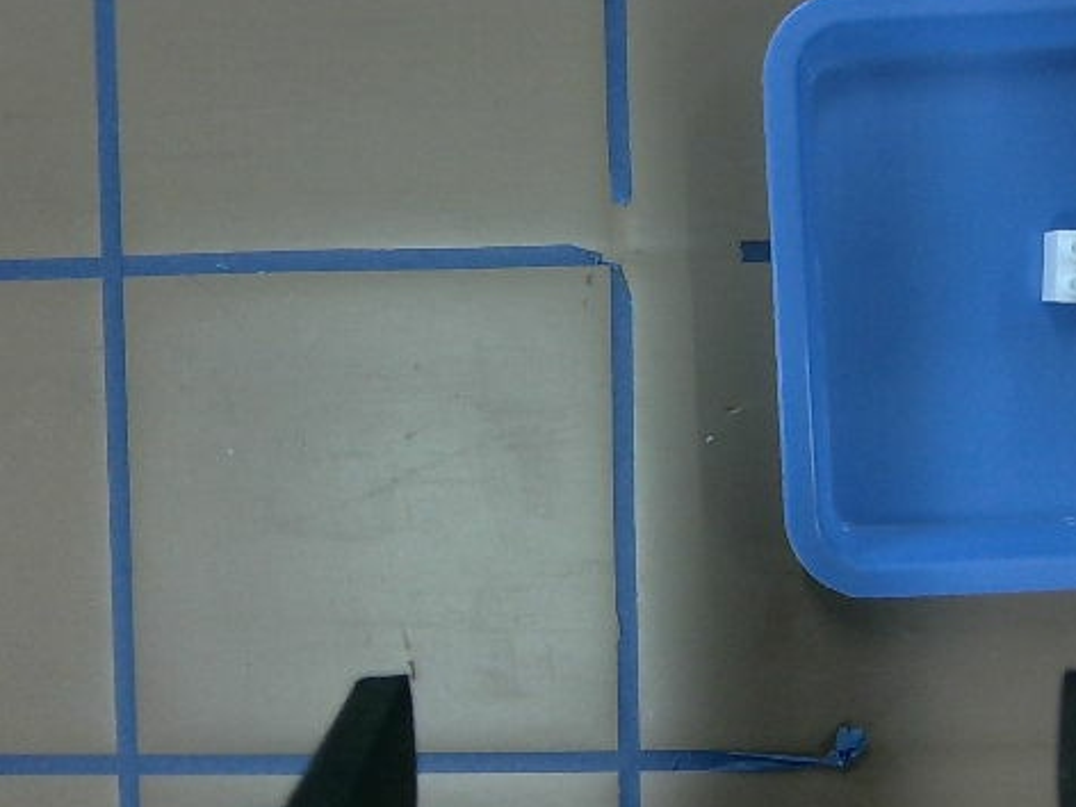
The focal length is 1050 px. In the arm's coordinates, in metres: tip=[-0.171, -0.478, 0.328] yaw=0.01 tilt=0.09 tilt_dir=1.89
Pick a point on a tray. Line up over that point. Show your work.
Tray: at (985, 438)
Going straight down, the gripper lands at: (706, 409)
Error right in the image ~ 0.130 m
Error up in the image ~ -0.015 m
Image right, in the arm's axes = (cos(yaw), sin(yaw)) = (cos(0.01), sin(0.01)) = (1.000, 0.010)
Image up, in the arm's axes = (-sin(yaw), cos(yaw)) = (-0.010, 1.000)
Move = error right * image right + error up * image up = 0.130 * (1.000, 0.010) + (-0.015) * (-0.010, 1.000) = (0.130, -0.014) m
New position = tip + move = (-0.171, -0.478) + (0.130, -0.014) = (-0.041, -0.492) m
Length of the move = sqrt(0.130**2 + (-0.014)**2) = 0.131 m
Lined up to begin with (within 0.02 m)? 0.131 >= 0.02, so no
